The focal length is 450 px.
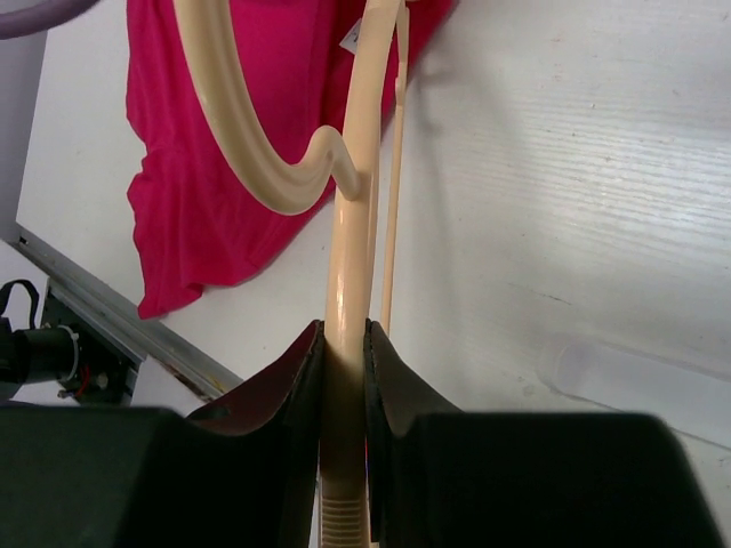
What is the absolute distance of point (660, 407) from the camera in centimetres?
21.0

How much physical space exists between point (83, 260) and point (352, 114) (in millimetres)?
537

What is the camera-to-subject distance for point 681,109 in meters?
0.220

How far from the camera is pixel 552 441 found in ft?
0.107

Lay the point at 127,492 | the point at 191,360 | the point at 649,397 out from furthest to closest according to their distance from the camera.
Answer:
1. the point at 191,360
2. the point at 649,397
3. the point at 127,492

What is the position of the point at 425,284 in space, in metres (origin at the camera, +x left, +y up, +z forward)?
(-0.039, -0.003, 0.295)

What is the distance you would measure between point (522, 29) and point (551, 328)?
0.583ft

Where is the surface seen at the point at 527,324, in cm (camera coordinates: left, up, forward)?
(-9.4, -2.5, 25.9)

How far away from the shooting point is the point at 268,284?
374 mm

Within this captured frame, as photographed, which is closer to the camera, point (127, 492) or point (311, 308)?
point (127, 492)

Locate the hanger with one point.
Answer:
(346, 274)

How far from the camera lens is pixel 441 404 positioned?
82 mm

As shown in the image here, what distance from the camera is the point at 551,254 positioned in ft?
0.829

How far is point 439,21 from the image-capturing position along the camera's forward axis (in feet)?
0.951

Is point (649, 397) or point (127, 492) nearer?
point (127, 492)

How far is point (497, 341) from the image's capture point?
26.8 cm

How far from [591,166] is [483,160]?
61 mm

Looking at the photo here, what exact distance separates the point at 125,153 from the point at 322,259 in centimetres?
31.7
